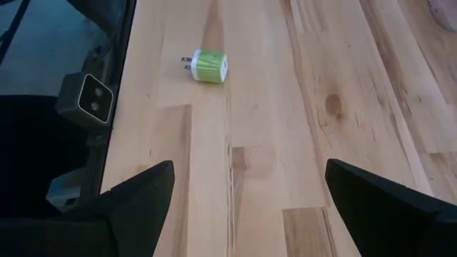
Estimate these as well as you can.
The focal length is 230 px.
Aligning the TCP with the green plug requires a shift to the left.
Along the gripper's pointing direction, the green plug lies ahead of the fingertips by 16.5 cm.
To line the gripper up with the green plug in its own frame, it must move 3.2 cm up.
